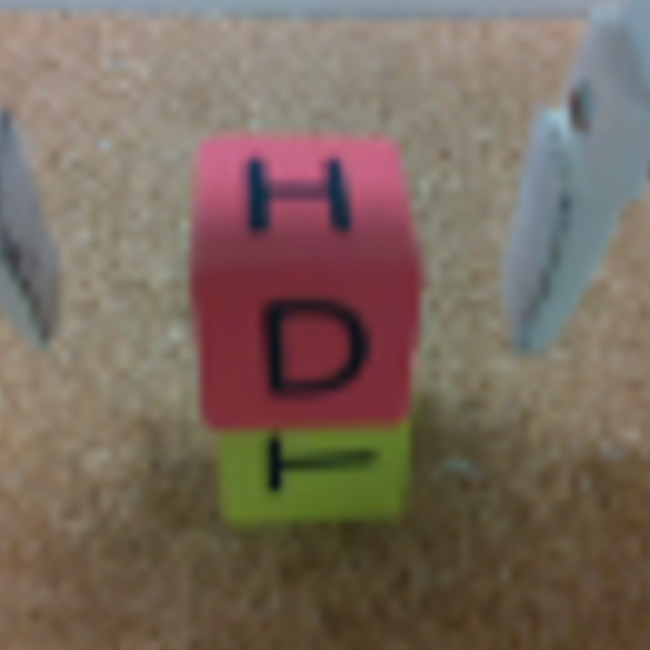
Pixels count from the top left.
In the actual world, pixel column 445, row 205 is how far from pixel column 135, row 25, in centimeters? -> 14.0 centimetres
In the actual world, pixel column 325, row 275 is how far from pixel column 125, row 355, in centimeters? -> 10.1 centimetres
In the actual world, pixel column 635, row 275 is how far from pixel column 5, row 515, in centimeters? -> 16.3 centimetres
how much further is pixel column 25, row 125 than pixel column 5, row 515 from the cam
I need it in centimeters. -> 10.8 centimetres
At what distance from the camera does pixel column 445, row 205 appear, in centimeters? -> 29.1 centimetres
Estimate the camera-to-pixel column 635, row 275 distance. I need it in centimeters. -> 27.0 centimetres
